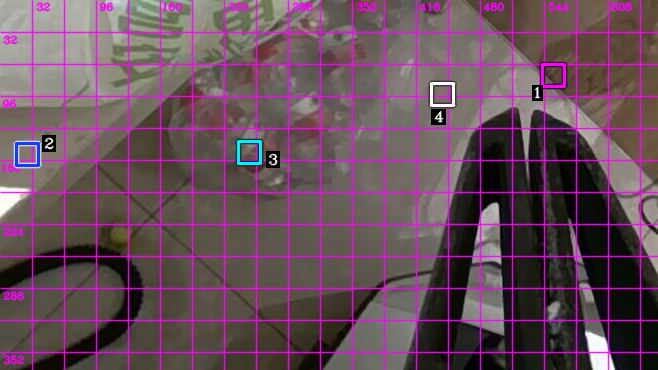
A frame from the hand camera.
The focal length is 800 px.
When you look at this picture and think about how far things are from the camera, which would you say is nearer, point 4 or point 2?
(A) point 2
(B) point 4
(A) point 2

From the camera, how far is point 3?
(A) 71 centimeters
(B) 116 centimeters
(B) 116 centimeters

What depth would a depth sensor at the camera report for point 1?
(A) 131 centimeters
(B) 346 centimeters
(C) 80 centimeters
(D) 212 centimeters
(A) 131 centimeters

